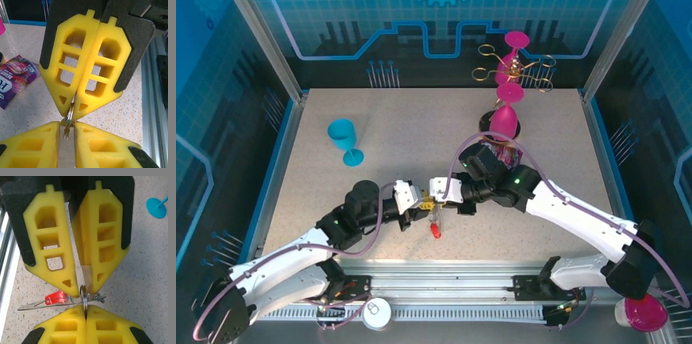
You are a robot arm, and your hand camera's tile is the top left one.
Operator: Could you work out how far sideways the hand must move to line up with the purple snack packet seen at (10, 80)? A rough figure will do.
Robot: left 0.15 meters
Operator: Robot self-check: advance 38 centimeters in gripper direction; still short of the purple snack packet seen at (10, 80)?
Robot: nope
